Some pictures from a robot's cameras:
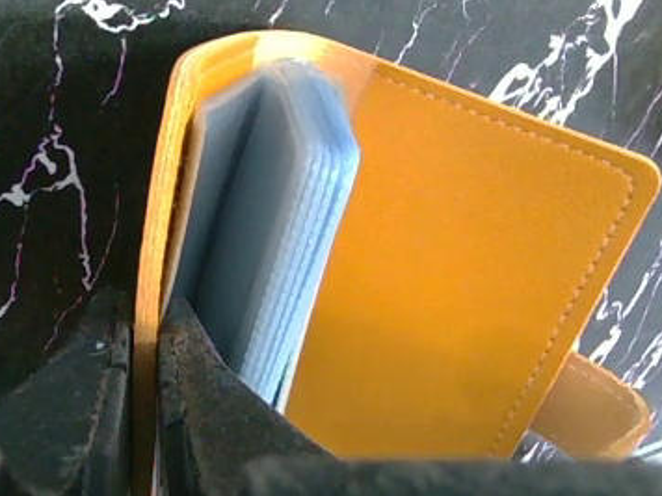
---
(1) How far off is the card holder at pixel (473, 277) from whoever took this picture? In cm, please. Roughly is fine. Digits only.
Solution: 18
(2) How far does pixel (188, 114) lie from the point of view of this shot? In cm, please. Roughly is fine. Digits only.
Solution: 12
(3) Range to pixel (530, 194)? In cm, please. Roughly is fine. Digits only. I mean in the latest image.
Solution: 17
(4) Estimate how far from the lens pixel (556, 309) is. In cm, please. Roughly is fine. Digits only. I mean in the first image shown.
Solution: 18
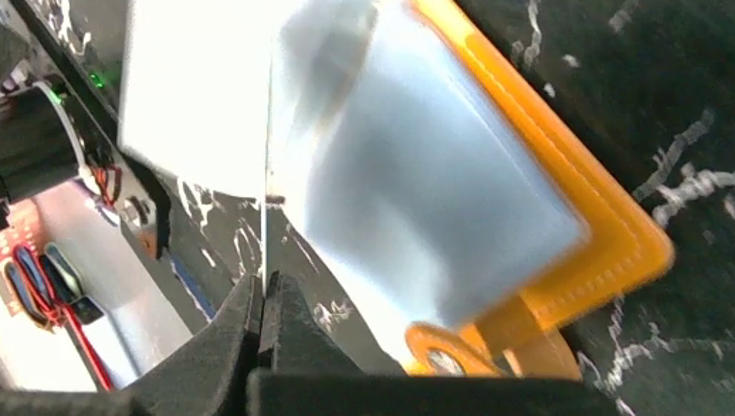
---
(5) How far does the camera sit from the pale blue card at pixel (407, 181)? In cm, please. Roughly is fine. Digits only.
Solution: 15
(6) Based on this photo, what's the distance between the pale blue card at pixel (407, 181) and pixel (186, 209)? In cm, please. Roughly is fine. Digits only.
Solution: 19
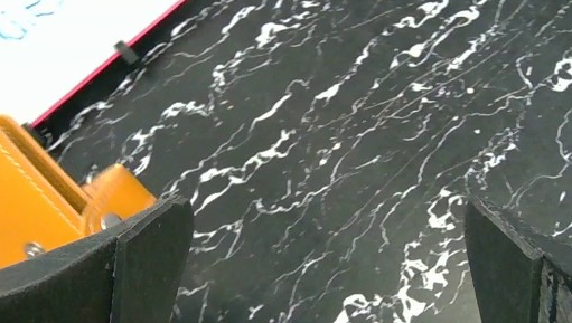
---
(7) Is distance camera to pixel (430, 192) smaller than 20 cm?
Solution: Nope
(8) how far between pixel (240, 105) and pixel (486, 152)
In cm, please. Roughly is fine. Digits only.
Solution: 28
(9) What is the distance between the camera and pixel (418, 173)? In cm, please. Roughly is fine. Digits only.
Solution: 48
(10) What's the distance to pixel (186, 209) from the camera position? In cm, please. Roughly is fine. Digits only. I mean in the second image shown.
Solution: 31
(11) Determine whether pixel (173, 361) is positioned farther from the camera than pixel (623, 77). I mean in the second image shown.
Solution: Nope
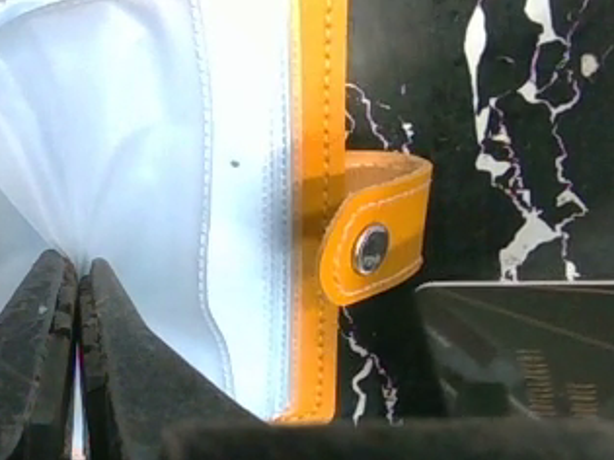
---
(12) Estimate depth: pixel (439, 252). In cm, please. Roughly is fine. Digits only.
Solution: 20
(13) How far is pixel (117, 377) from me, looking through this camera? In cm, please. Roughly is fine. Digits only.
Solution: 9
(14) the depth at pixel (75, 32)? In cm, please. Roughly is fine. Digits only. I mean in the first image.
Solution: 14
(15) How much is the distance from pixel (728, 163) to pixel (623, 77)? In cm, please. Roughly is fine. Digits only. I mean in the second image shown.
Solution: 2
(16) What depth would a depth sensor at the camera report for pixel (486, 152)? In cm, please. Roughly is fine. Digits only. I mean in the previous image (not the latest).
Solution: 46
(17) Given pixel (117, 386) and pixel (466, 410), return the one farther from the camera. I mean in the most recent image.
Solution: pixel (466, 410)
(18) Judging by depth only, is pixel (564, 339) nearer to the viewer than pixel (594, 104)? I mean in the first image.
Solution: Yep
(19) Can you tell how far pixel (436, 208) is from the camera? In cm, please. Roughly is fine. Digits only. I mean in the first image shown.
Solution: 18
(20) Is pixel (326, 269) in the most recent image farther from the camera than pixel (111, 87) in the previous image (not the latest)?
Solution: Nope
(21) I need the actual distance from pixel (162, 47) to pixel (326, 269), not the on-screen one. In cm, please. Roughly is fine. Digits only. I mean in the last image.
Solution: 5
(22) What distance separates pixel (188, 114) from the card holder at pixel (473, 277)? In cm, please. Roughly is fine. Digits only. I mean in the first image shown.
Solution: 8
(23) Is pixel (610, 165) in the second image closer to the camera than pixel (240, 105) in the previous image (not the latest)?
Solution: Yep
